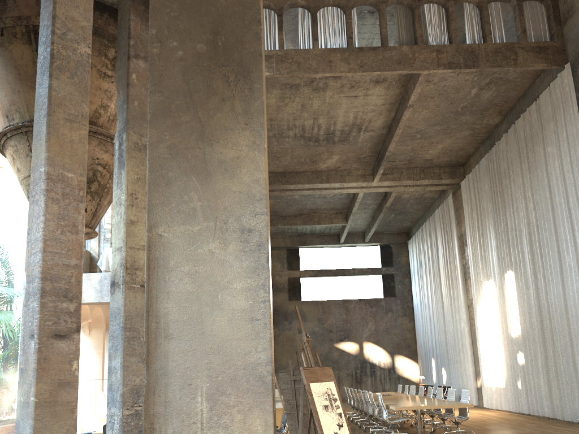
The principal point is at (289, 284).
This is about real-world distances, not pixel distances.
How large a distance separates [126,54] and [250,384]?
4356 millimetres

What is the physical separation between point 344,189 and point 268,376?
1679 cm

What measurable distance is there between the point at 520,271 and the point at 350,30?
8403 mm

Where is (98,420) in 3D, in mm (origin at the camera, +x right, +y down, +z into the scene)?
(-4142, 2957, 10754)

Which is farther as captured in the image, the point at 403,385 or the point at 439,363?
the point at 403,385

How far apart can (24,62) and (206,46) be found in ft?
10.3

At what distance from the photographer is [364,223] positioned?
1051 inches

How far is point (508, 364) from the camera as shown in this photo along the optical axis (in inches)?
628

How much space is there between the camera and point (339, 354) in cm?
2768

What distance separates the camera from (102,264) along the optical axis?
12503 mm

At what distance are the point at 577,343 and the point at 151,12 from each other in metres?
11.8

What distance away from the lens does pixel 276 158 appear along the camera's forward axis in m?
18.3

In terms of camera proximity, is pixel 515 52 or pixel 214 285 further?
pixel 515 52

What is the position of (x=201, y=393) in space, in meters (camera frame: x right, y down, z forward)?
(-0.74, 0.92, 4.19)

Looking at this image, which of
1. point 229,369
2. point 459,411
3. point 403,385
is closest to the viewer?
point 229,369

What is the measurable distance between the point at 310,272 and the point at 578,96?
706 inches

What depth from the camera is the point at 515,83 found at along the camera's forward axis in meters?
14.1

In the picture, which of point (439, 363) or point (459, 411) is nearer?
point (459, 411)

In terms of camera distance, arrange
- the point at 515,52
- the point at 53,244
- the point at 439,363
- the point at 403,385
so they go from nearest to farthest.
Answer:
the point at 53,244
the point at 515,52
the point at 439,363
the point at 403,385

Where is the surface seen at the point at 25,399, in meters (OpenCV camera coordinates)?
(-1.87, 0.82, 3.51)

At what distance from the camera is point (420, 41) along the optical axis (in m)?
12.5

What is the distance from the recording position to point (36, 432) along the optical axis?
134 inches

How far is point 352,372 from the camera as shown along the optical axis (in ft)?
90.3
